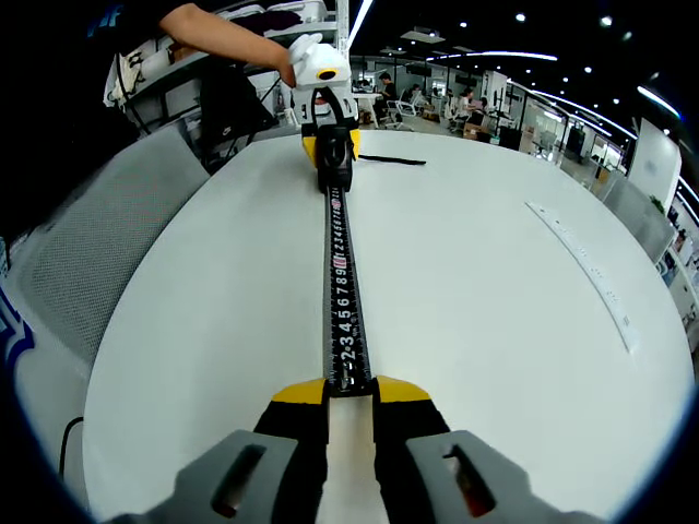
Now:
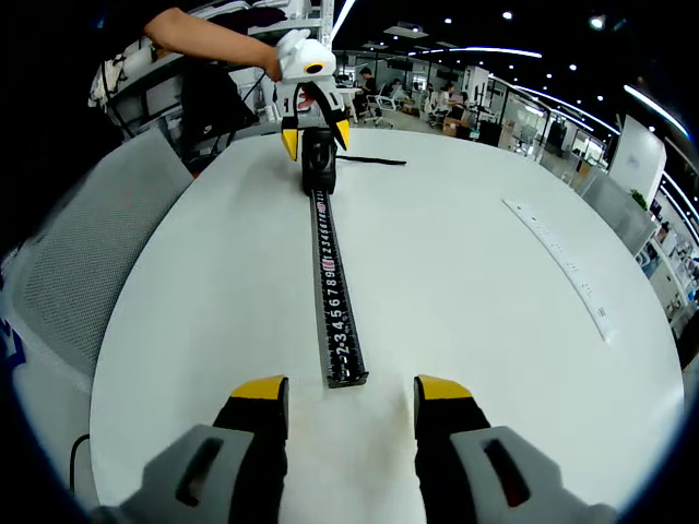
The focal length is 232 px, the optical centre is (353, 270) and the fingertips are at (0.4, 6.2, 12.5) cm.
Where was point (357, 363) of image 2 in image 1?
[363, 370]
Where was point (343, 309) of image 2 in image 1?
[352, 310]
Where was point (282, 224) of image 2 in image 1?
[296, 224]
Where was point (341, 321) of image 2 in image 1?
[349, 323]
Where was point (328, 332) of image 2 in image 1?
[333, 334]
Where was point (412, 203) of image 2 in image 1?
[431, 203]
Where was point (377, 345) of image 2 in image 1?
[388, 351]
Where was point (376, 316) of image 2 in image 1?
[389, 319]
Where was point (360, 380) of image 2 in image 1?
[366, 390]
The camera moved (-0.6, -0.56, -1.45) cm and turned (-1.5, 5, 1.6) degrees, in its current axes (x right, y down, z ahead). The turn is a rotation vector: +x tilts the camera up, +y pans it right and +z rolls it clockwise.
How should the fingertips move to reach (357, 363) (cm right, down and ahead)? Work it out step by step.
Match in image 1: (363, 370)
Lens distortion: small
Without the rotation = (363, 370) rotated by (1.5, -5, -1.6) degrees = (345, 363)
Disparity in x = 345 - 357 = -12 px
Pixels from centre = 345 - 353 = -8 px
Depth = (focal length · move right - pixels from centre · move ahead) / disparity = (232 · (-0.6) - (-8) · (-1.45)) / (-12) = (-139.2 - 11.6) / (-12) = -150.8 / (-12) = 12.6 cm
Right of the camera ≈ 0.2 cm
Down from the camera ≈ 5.4 cm
Offset = (right, down, depth) - fingertips = (0.2, 5.4, 12.6) - (0.4, 6.2, 12.5) = (-0.2, -0.8, 0.1) cm
Is that point where the fingertips would close? yes
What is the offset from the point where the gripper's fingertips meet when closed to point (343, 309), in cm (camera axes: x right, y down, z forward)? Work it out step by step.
Match in image 1: (352, 310)
Lens distortion: small
Without the rotation = (352, 310) rotated by (1.5, -5, -1.6) degrees = (333, 304)
Disparity in x = 333 - 343 = -10 px
Pixels from centre = 333 - 353 = -20 px
Depth = (focal length · move right - pixels from centre · move ahead) / disparity = (232 · (-0.6) - (-20) · (-1.45)) / (-10) = (-139.2 - 29) / (-10) = -168.2 / (-10) = 16.8 cm
Right of the camera = (x - centre x) · depth / focal length = (343 - 353) · 16.8 / 232 = -0.7 cm
Down from the camera = (y - centre y) · depth / focal length = (309 - 270) · 16.8 / 232 = 2.8 cm
Offset = (right, down, depth) - fingertips = (-0.7, 2.8, 16.8) - (0.4, 6.2, 12.5) = (-1.1, -3.4, 4.3) cm
Is that point where the fingertips would close? no
